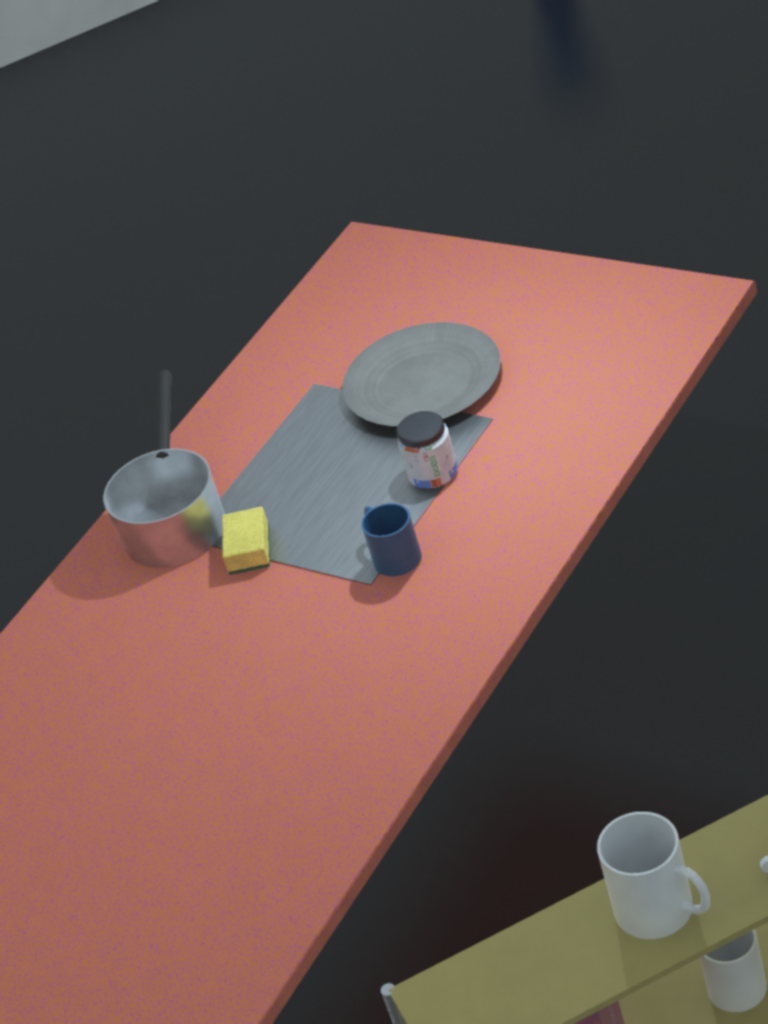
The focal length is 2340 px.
How far would I have to move to get from the mug @ x=391, y=539 to the pot @ x=165, y=499 in a straight line?
[A] 0.5 meters
[B] 1.3 meters
[C] 0.8 meters
[D] 2.2 meters
[A] 0.5 meters
Could you estimate how far the point at x=56, y=272 is from the camera?
[A] 2.0 meters
[B] 2.8 meters
[C] 5.7 meters
[D] 4.0 meters
[C] 5.7 meters
From where this photo was taken, how far away is the jar @ x=426, y=449?
[A] 6.3 meters
[B] 3.5 meters
[B] 3.5 meters
How do the point at x=532, y=91 and the sponge @ x=245, y=540 compare, which is closer to the camera?
[A] the point at x=532, y=91
[B] the sponge @ x=245, y=540
[B] the sponge @ x=245, y=540
Range to the pot @ x=165, y=499?
[A] 6.6 meters
[B] 3.7 meters
[C] 1.2 meters
[D] 2.1 meters
[B] 3.7 meters
